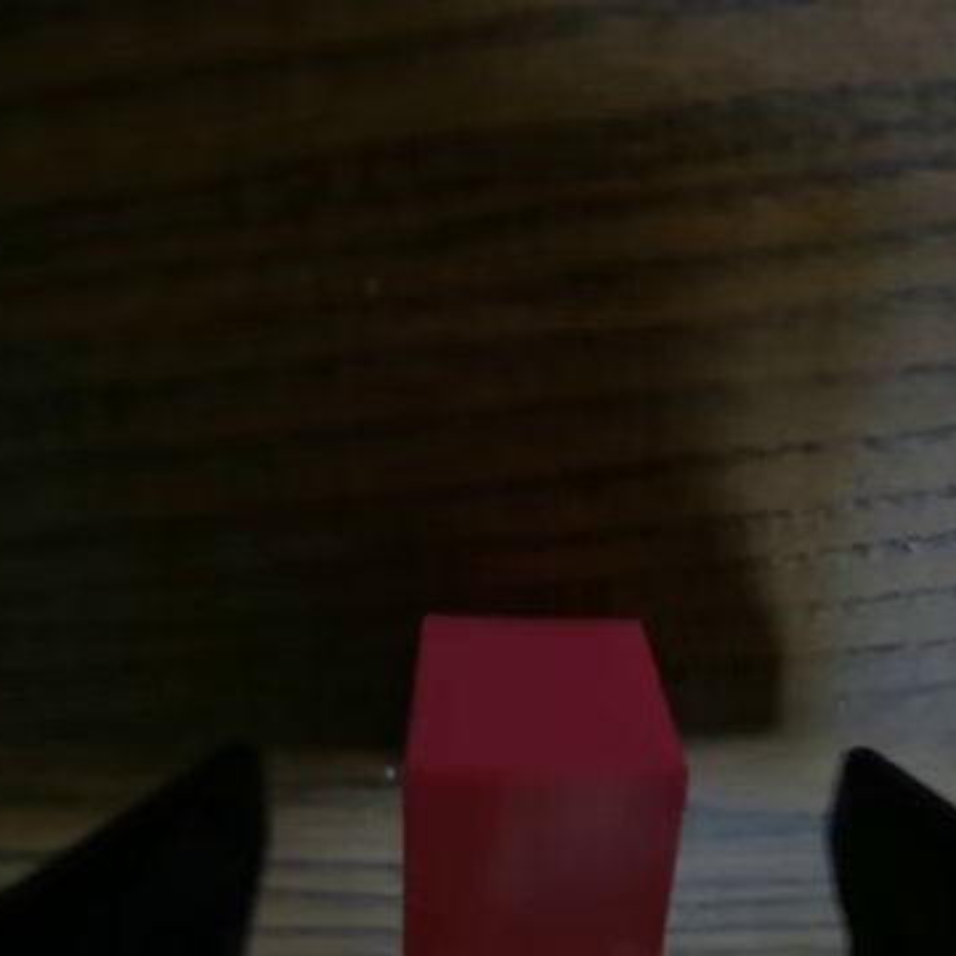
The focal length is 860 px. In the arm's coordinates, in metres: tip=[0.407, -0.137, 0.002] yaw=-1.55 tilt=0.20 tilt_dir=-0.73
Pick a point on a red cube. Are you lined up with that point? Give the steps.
Red cube: pixel (545, 758)
Where the gripper would land: (538, 798)
Offset right in the image ≈ -0.001 m
Offset up in the image ≈ 0.017 m
Image right, in the arm's axes = (cos(yaw), sin(yaw)) = (cos(-1.55), sin(-1.55)) = (0.021, -1.000)
Image up, in the arm's axes = (-sin(yaw), cos(yaw)) = (1.000, 0.021)
Move = offset right · image right + offset up · image up = -0.001 · (0.021, -1.000) + 0.017 · (1.000, 0.021) = (0.017, 0.001) m
Target = tip + move = (0.407, -0.137) + (0.017, 0.001) = (0.424, -0.136) m
Length of the move = √(0.017² + 0.001²) = 0.017 m
Lined up (within 0.02 m)? 0.017 < 0.02, so yes
